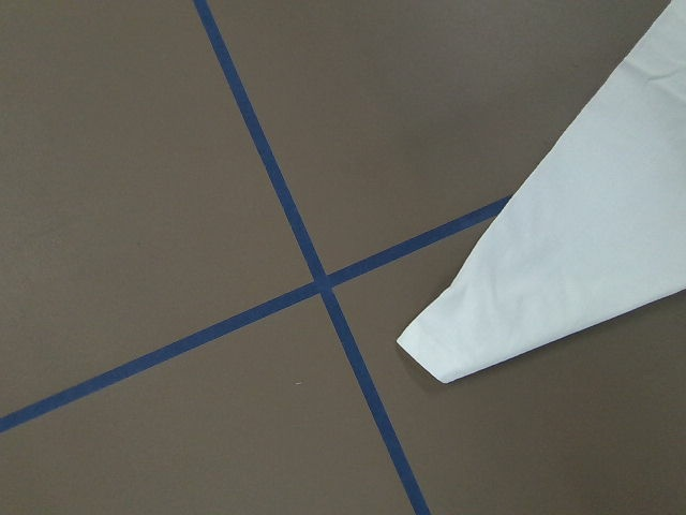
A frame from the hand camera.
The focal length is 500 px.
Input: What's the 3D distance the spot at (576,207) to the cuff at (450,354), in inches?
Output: 5.9 in.
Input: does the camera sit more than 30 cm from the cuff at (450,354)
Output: Yes.
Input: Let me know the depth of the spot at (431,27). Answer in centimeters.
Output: 40.2 cm.
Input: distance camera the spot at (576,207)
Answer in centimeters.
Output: 38.1 cm.
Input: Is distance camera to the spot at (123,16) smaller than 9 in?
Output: No.
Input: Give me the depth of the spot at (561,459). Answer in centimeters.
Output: 35.8 cm.
